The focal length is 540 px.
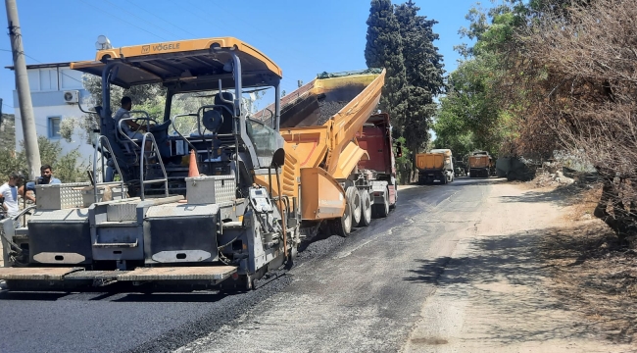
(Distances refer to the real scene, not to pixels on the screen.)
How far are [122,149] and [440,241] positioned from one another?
19.0 ft

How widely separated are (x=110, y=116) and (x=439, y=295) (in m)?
4.78

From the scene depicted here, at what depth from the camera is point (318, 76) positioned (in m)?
13.4

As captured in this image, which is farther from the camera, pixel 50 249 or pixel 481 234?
pixel 481 234

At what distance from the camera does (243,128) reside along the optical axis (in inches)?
267

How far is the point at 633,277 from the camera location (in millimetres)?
6230

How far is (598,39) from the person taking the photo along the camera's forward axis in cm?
596

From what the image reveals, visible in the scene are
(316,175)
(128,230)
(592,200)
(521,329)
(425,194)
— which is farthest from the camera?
(425,194)

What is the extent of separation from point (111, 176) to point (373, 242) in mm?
4909

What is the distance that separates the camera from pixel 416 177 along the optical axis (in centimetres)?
3969

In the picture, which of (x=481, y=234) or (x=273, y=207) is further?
(x=481, y=234)

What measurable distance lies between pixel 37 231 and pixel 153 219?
1468mm

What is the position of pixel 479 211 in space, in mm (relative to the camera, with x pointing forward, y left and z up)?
(14930, -4436, -957)

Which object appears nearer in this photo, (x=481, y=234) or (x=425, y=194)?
(x=481, y=234)

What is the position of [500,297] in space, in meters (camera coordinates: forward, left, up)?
(6.00, -2.01, -1.34)

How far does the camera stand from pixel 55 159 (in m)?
17.3

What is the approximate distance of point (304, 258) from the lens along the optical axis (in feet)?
28.4

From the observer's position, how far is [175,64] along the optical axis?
7238 millimetres

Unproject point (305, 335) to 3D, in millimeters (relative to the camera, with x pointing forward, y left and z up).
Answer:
(4852, 118, -1424)

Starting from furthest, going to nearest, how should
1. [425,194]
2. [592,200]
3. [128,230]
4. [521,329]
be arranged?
[425,194] > [592,200] > [128,230] > [521,329]

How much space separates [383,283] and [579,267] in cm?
270

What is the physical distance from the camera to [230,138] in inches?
270

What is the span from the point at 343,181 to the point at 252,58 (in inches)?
188
